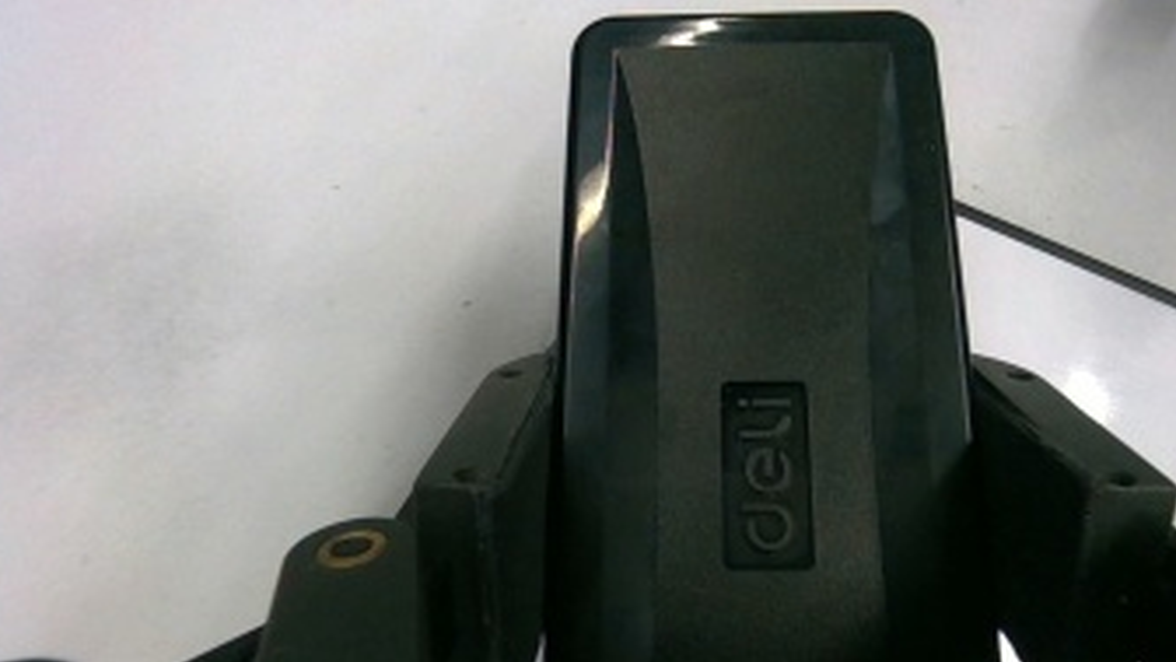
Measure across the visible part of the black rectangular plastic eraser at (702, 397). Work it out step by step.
True size ≈ 4.3 cm
Edge pixels: (561, 397), (964, 397)
Size in pixels = 964 − 561 = 403 px
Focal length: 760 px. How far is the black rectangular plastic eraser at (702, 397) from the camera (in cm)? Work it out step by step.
Distance from the camera = focal length × true size / size in pixels = 760 × 4.3 / 403 = 8.1 cm
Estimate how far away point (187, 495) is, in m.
0.151
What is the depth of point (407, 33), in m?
0.195
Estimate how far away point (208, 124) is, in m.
0.184
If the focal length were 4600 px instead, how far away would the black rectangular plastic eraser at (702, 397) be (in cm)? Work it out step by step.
Distance from the camera = focal length × true size / size in pixels = 4600 × 4.3 / 403 = 49.1 cm
